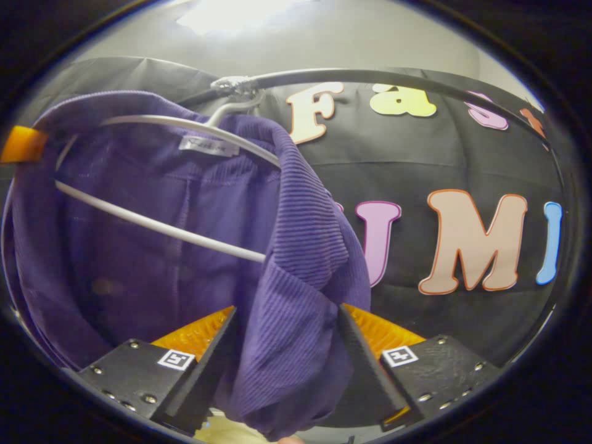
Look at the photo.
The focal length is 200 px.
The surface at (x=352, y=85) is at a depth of 59.2 centimeters.
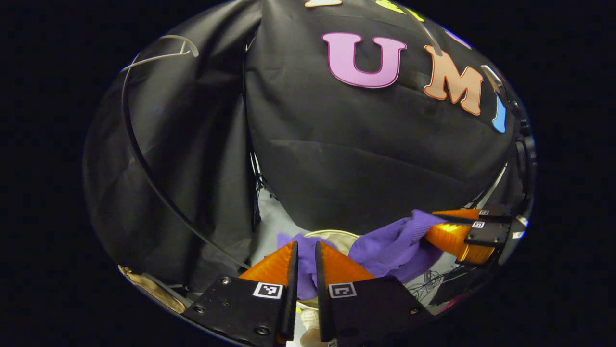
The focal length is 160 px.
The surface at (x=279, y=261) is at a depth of 10.4 centimeters.
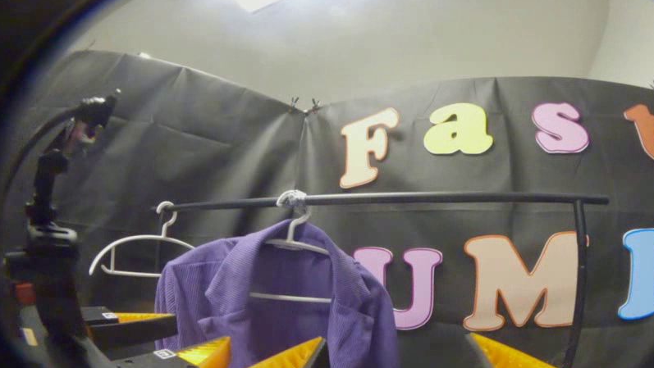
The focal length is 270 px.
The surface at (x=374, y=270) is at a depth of 78.9 centimeters.
